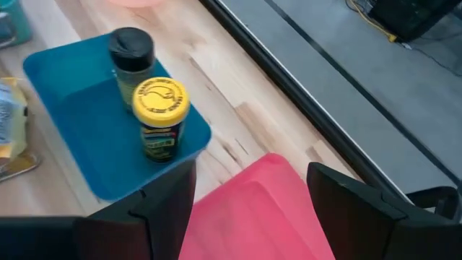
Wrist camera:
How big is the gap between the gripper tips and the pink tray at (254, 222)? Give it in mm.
204 millimeters
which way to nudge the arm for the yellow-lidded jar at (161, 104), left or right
left
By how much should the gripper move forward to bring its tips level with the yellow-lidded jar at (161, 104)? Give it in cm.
10 centimeters
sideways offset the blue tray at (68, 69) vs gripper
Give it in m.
0.21 meters to the left
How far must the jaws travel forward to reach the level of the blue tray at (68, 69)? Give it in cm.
19 centimeters
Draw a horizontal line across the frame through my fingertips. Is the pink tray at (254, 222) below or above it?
below
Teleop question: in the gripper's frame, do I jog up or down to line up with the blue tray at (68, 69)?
up
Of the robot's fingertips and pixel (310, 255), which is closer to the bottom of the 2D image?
pixel (310, 255)
